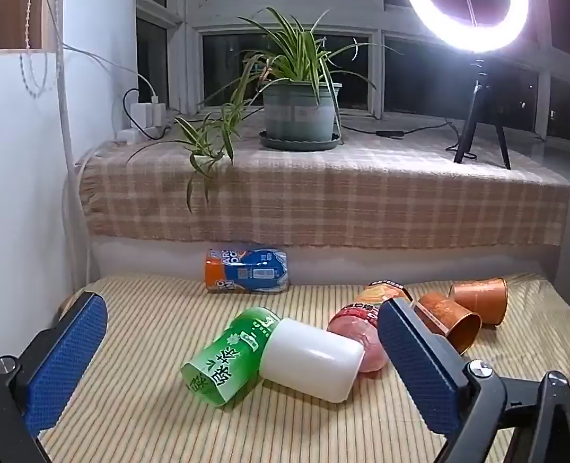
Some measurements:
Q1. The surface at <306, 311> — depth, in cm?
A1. 46.5 cm.

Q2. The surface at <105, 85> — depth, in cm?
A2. 52.9 cm.

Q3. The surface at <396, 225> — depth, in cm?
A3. 49.8 cm.

